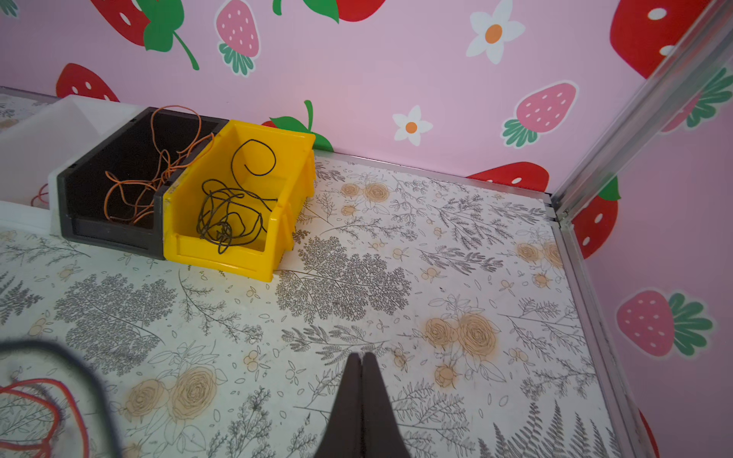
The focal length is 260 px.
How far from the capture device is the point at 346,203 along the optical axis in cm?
37.8

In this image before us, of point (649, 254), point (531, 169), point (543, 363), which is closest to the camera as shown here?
point (543, 363)

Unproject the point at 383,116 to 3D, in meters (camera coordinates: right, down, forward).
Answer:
(0.035, -0.159, 0.413)

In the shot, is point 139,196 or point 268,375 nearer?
point 268,375

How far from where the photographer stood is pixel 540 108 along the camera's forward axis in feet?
1.166

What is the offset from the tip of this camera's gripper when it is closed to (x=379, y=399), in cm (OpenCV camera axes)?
(0.6, -0.5, -2.4)

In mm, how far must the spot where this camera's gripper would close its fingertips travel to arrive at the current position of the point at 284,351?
192

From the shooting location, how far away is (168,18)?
15.04 inches

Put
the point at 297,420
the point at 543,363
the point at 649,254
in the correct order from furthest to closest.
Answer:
the point at 649,254 > the point at 543,363 > the point at 297,420

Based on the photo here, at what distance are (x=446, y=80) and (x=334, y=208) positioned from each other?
229mm

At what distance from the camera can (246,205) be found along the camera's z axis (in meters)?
0.359

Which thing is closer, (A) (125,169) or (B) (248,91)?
(A) (125,169)

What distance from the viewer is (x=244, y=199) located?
1.194ft

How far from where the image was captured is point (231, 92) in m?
0.443

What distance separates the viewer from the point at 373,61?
0.360 metres

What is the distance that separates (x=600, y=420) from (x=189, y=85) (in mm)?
691

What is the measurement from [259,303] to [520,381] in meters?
0.278

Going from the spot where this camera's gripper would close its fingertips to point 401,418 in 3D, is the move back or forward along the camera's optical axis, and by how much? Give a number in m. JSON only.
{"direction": "forward", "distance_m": 0.135}

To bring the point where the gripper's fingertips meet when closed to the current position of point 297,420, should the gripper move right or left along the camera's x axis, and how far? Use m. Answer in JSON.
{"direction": "left", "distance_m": 0.055}

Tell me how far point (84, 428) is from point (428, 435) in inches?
11.35

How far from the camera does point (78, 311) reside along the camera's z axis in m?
0.268

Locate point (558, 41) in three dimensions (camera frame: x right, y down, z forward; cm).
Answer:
(23.1, -20.0, 30.1)

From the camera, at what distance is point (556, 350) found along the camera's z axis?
0.271 m

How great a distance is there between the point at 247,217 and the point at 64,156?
27.8cm

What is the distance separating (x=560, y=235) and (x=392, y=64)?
1.121 feet

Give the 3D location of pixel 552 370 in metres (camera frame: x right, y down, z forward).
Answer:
(0.193, 0.140, 0.259)

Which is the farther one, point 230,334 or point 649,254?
point 649,254
